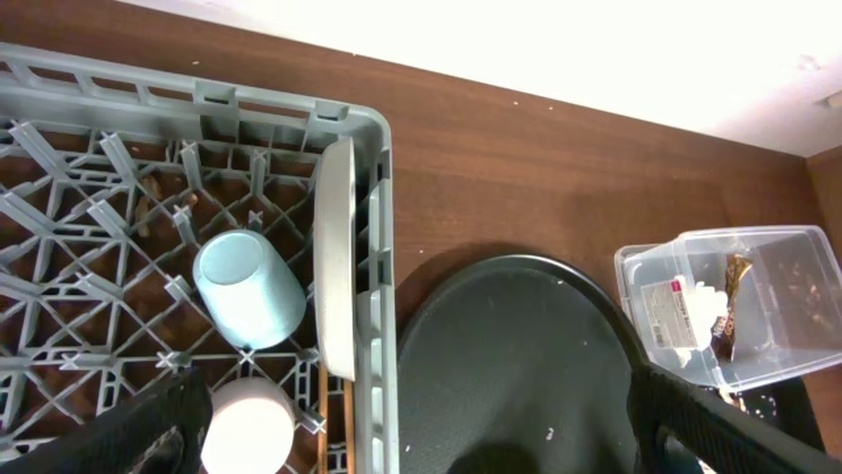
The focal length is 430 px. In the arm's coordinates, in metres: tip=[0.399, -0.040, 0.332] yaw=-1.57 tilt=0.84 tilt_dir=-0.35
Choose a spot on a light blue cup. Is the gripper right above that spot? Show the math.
Light blue cup: pixel (246, 283)
Going straight down, the gripper lands at: (287, 380)
Error right in the image: about -0.043 m
Error up in the image: about 0.065 m
Image right, in the arm's axes = (cos(yaw), sin(yaw)) = (cos(-1.57), sin(-1.57)) = (0.001, -1.000)
Image up, in the arm's axes = (-sin(yaw), cos(yaw)) = (1.000, 0.001)
Move = error right * image right + error up * image up = -0.043 * (0.001, -1.000) + 0.065 * (1.000, 0.001) = (0.065, 0.043) m
New position = tip + move = (0.399, -0.040) + (0.065, 0.043) = (0.464, 0.003) m
Distance to move = sqrt(0.065^2 + 0.043^2) = 0.078 m
Lined up (within 0.02 m)? 0.078 >= 0.02, so no
